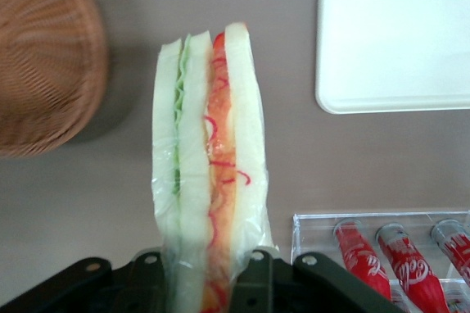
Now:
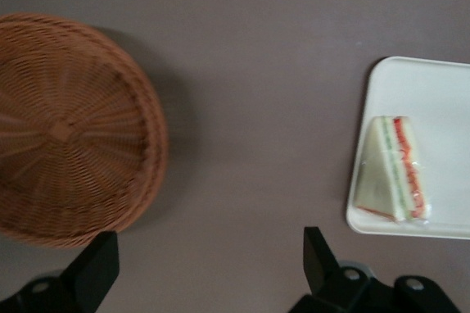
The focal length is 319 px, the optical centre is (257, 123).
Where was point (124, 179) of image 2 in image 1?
[75, 81]
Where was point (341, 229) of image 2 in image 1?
[313, 112]
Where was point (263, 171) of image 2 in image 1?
hidden
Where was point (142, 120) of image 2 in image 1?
[78, 12]
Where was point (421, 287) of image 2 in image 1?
on the gripper
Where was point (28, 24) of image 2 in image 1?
out of view
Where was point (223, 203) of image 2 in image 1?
hidden
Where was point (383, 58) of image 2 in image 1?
out of view
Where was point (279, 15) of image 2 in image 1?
out of view
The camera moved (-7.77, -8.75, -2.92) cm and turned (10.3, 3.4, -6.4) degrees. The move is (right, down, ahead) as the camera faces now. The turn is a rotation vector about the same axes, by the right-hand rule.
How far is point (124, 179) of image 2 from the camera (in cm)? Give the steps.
Same point in image 1: (75, 81)
Lens distortion: small
Without the rotation = (75, 81) rotated by (-10.3, -3.4, 6.4) degrees = (54, 116)
Shift in x = 54 - 124 = -70 px
Pixels from centre = 54 - 257 = -203 px
Depth = (focal length * move right - pixels from centre * move ahead) / shift = (319 * (-7.77) - (-203) * (-2.92)) / (-70) = (-2478.63 - 592.76) / (-70) = -3071.39 / (-70) = 43.9 cm
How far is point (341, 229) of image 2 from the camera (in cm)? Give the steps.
Same point in image 1: (313, 112)
Lens distortion: small
Without the rotation = (313, 112) rotated by (-10.3, -3.4, 6.4) degrees = (292, 175)
Shift in y = 175 - 229 = -54 px
Pixels from centre = 175 - 123 = 52 px
Depth = (focal length * move down - pixels from centre * move ahead) / shift = (319 * (-8.75) - 52 * (-2.92)) / (-54) = (-2791.25 - (-151.84)) / (-54) = -2639.41 / (-54) = 48.9 cm
